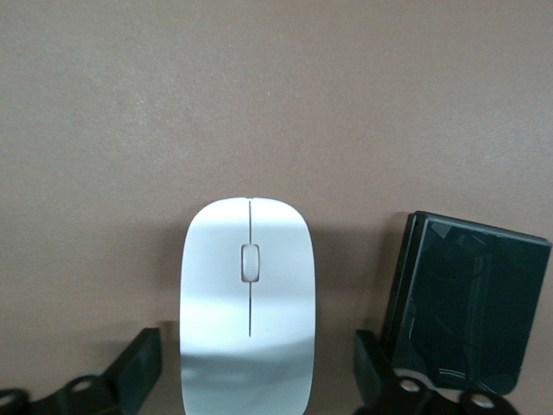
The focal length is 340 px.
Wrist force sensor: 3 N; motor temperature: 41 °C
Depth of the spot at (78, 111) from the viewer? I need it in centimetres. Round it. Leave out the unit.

15

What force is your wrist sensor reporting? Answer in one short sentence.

My wrist force sensor reads 3 N.

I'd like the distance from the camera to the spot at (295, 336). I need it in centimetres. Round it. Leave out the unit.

15

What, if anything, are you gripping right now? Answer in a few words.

Nothing, the gripper is empty.

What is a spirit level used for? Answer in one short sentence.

It is used to check whether a surface is level or upright.

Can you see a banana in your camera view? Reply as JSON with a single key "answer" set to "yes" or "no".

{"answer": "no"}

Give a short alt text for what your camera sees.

White mouse beside a glossy black object

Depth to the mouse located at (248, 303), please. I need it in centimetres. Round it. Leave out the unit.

14

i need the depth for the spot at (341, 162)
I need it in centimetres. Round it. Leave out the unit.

16

